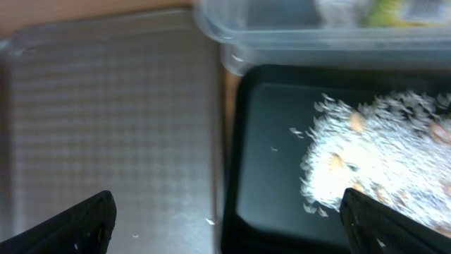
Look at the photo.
How far away does the black tray at (268, 226) sit from the point where this was shot? Measure in cm. Leave out the unit.
23.6
What left-right shift would put the TCP in line with the black tray at (268, 226)? Measure in cm. Leave out the unit. Use signs: + is left.
-4.6
Does the hand have to go higher or lower in its camera image to point at the black tray at (268, 226)?
down
